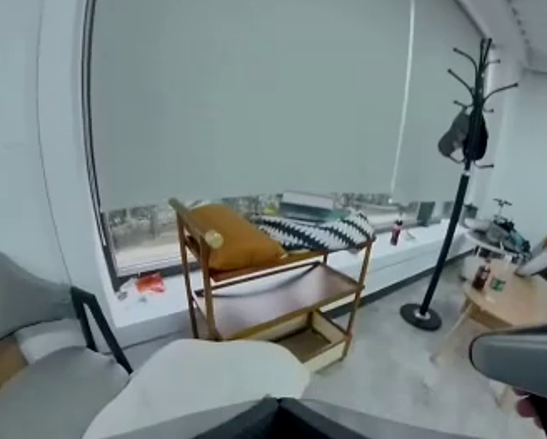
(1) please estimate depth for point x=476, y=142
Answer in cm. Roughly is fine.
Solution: Around 116 cm.
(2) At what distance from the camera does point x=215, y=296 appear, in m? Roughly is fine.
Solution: Point x=215, y=296 sits about 0.90 m away.
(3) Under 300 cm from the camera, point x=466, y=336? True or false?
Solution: true
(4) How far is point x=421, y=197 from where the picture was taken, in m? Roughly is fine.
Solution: 1.95 m, roughly.
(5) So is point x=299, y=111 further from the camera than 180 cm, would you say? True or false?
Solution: false
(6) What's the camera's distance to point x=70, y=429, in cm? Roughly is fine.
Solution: I'd estimate 34 cm.
